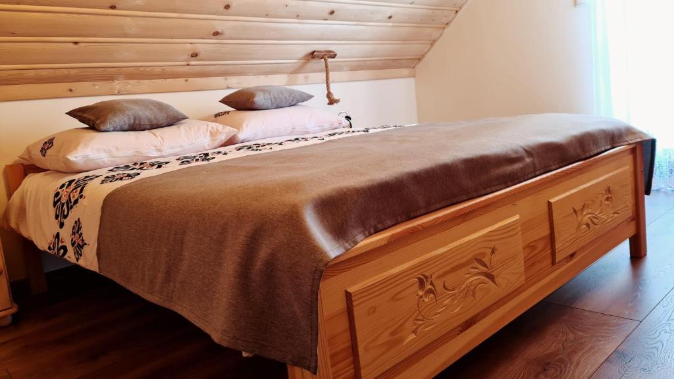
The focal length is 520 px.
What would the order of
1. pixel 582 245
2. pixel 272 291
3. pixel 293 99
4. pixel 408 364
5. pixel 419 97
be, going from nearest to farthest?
pixel 272 291 → pixel 408 364 → pixel 582 245 → pixel 293 99 → pixel 419 97

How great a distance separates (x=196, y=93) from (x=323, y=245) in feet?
7.78

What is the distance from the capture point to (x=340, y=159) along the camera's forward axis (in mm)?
1422

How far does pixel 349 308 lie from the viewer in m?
1.00

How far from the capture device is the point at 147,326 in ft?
6.39

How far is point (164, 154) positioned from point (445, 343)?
59.8 inches

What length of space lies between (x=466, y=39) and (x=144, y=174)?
9.93 ft

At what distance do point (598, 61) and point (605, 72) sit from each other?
0.08 meters

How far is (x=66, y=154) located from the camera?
6.59ft

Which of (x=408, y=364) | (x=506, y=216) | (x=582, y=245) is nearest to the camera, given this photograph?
(x=408, y=364)

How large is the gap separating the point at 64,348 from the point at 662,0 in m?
3.46

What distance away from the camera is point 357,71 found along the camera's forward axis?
3934mm

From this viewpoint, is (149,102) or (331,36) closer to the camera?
(149,102)

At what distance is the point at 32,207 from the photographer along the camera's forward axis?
213 centimetres

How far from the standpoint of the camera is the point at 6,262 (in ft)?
8.17

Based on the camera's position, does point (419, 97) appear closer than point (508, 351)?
No

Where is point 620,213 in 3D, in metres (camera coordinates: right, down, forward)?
(1.03, 0.09, 1.88)

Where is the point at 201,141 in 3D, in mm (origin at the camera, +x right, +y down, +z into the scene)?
(-621, -218, 2369)

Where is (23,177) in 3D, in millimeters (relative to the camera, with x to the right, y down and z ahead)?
(-1453, -56, 2402)

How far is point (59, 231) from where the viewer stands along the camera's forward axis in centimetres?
187

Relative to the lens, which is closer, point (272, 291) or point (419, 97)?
point (272, 291)

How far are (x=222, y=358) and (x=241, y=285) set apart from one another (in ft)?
2.32

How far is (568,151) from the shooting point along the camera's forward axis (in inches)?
64.8
